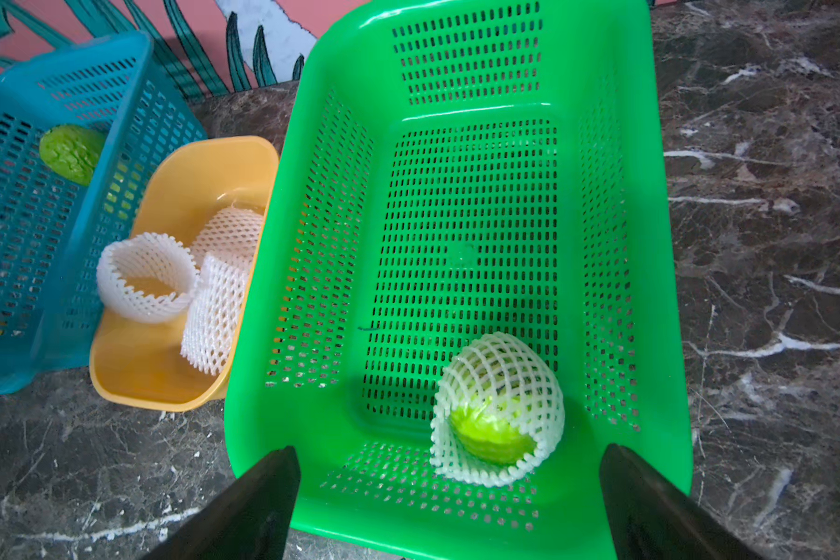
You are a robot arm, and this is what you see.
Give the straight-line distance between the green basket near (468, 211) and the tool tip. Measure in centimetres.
24.4 cm.
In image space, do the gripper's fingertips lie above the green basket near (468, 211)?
No.
